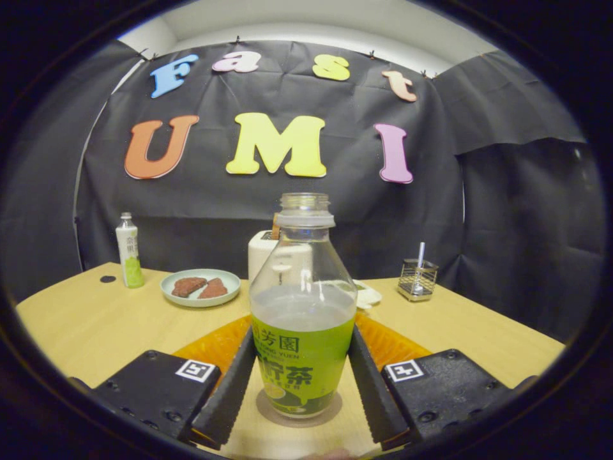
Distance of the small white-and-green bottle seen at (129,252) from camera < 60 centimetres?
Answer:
yes
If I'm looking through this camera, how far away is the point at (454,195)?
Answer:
about 75.5 centimetres
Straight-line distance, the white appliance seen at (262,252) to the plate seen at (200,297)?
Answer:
about 19.2 centimetres
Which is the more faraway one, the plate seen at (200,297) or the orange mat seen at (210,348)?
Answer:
the plate
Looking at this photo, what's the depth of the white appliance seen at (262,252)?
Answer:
about 33.0 centimetres
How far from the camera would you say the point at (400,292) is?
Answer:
about 47.9 centimetres
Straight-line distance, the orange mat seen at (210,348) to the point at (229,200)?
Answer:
about 58.3 centimetres
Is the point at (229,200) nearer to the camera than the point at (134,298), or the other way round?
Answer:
the point at (134,298)
